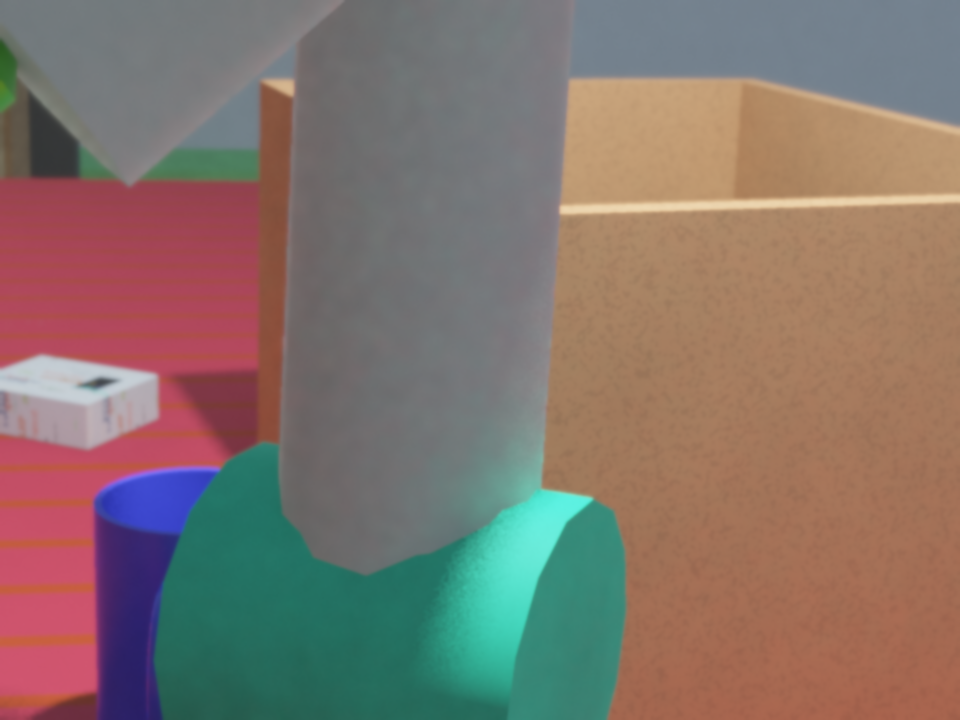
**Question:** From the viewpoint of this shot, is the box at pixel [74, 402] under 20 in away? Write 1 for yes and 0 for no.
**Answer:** 0

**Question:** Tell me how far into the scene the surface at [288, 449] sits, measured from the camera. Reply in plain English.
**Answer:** 20.4 in or so.

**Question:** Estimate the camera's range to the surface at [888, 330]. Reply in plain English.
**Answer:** Somewhere near 26.7 in.

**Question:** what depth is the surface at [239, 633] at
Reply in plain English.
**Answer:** I'd estimate 20.2 in.

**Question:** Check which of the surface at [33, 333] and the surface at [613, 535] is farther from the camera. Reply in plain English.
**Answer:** The surface at [33, 333] sits farther back.

